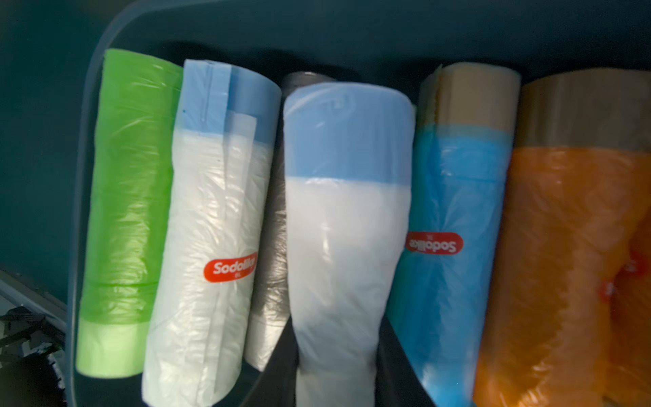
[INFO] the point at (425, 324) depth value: 10.4cm
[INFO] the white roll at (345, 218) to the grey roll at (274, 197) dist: 6.6cm
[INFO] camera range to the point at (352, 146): 6.7cm
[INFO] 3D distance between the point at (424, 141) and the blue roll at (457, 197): 2.9cm
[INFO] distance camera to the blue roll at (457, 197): 10.1cm
